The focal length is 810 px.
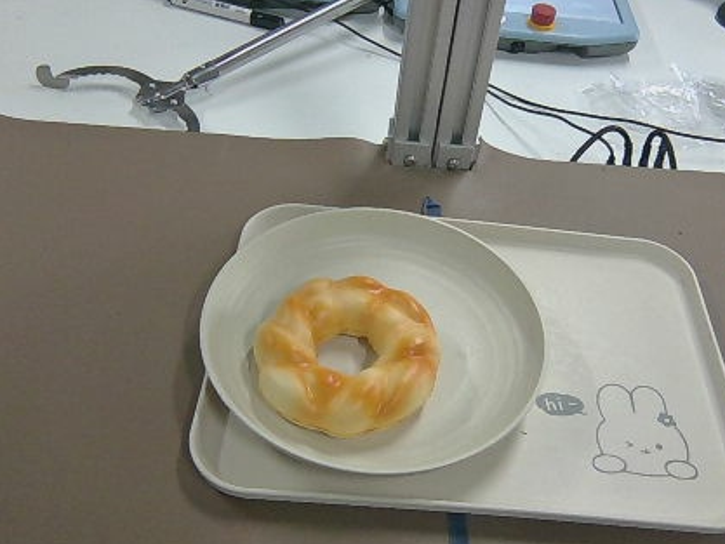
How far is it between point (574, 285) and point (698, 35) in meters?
0.656

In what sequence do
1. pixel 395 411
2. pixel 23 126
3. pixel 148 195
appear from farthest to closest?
pixel 23 126
pixel 148 195
pixel 395 411

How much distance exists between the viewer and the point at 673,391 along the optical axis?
48.0cm

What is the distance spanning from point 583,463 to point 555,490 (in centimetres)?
2.6

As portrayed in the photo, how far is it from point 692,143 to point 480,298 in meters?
0.465

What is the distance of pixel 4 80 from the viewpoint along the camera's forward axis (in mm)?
840

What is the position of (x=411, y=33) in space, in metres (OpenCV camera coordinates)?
(0.032, -0.158, 0.536)

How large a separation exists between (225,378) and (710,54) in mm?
825

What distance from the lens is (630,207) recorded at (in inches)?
23.84

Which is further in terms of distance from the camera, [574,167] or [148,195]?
[574,167]

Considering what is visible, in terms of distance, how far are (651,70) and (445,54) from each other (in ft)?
1.678

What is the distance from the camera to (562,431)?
454mm

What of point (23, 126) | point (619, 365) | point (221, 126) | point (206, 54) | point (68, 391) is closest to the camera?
point (68, 391)

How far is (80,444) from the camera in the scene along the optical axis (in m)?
0.430

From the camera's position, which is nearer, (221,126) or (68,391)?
(68,391)

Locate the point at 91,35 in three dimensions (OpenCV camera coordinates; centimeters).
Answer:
(-29.7, -26.0, 91.4)

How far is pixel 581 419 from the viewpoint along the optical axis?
46.0cm

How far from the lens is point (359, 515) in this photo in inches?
16.15

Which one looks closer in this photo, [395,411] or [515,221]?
[395,411]

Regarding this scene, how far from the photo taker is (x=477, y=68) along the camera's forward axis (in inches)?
21.77

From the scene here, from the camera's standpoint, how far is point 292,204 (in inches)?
21.95

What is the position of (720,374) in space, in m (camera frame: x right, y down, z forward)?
(0.220, 0.063, 0.483)

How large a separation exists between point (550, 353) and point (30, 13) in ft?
2.433
